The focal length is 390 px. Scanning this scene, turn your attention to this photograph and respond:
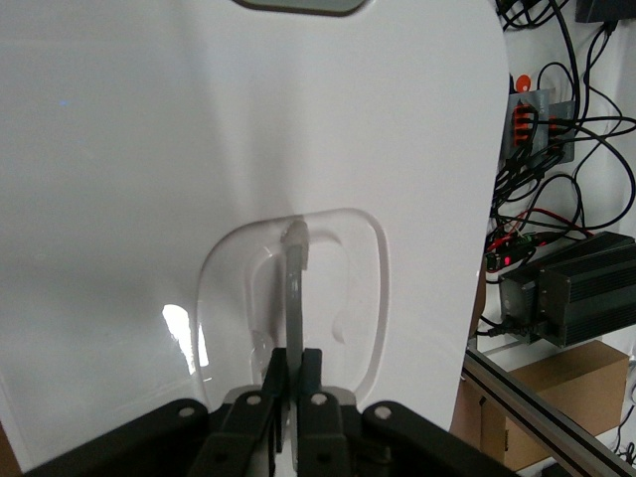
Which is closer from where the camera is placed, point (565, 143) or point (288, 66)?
point (288, 66)

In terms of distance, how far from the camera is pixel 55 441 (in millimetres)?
173

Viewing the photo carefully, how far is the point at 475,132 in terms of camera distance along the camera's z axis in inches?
7.74

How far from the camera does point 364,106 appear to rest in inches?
6.82

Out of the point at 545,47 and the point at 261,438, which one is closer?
the point at 261,438

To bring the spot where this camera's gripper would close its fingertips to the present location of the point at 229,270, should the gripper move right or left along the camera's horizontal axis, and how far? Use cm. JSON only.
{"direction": "left", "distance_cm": 3.2}

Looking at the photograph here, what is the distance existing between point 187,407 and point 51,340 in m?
0.088

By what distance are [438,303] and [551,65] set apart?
571 mm

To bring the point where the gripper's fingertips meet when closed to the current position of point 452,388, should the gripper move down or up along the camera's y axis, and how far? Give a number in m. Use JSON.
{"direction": "down", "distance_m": 0.036}

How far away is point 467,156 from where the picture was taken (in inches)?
7.89

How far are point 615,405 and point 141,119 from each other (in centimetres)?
99.4

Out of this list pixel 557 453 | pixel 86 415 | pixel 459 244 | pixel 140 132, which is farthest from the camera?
pixel 557 453

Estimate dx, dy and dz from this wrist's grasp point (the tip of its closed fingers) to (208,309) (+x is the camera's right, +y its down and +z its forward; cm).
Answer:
(-4.2, -3.1, 1.5)

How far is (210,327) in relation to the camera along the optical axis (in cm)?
18.2

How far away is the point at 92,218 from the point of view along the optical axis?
15.0cm

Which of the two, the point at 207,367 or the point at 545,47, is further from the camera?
the point at 545,47

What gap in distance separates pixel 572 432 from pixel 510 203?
343 millimetres

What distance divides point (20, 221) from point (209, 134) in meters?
0.077

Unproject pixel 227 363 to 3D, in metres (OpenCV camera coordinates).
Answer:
(-0.046, 0.059, 0.189)

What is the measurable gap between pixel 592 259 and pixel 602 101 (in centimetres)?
27.6

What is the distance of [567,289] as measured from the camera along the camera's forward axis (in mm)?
568

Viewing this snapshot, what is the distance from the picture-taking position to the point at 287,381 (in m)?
0.146

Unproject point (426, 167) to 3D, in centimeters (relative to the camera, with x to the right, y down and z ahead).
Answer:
(5.3, -3.8, 19.4)

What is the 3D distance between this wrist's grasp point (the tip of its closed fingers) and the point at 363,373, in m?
0.075

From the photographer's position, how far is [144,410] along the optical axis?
18.2 centimetres

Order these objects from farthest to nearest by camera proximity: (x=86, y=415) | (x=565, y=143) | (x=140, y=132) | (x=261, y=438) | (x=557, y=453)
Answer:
(x=565, y=143)
(x=557, y=453)
(x=86, y=415)
(x=140, y=132)
(x=261, y=438)

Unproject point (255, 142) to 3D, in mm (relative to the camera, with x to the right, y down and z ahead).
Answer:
(-27, -42, 162)
